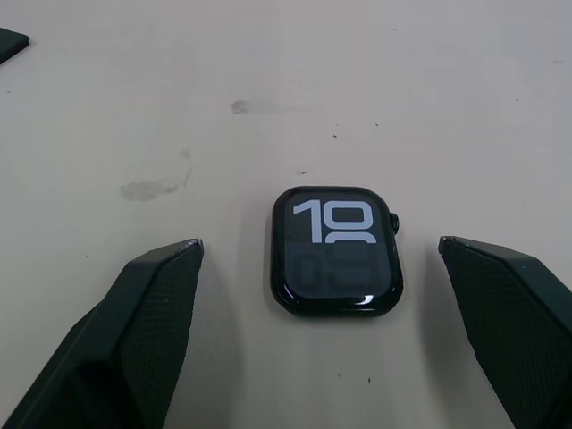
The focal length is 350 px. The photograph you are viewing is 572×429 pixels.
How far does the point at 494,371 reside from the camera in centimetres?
7.6

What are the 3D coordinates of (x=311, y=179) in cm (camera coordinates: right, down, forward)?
(0.9, -1.1, 12.1)

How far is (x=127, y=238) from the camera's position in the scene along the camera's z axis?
10.5 centimetres

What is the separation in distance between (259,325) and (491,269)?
56 millimetres

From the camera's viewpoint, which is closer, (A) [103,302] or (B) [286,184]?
(A) [103,302]

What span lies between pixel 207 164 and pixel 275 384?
0.074m

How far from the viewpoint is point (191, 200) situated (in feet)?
0.373

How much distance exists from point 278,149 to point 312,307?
6.2 centimetres

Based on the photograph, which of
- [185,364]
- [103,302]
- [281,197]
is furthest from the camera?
[281,197]

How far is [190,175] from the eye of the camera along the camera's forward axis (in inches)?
4.71

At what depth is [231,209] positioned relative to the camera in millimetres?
112

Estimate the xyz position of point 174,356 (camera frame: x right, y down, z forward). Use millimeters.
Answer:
(-25, 32, 80)

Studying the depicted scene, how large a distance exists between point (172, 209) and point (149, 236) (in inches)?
0.44

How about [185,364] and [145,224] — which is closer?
[185,364]

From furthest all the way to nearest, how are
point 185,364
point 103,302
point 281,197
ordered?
point 281,197, point 185,364, point 103,302

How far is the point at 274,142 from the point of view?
0.427 feet

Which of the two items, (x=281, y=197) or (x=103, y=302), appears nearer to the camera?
(x=103, y=302)

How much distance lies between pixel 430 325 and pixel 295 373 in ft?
0.124

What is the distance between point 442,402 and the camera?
82 millimetres

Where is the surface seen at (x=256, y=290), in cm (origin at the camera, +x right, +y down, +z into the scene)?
(-0.8, 2.1, 9.7)

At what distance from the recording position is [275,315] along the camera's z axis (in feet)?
0.306

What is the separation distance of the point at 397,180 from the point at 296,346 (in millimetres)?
66

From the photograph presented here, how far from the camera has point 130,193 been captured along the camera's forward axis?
0.375 ft
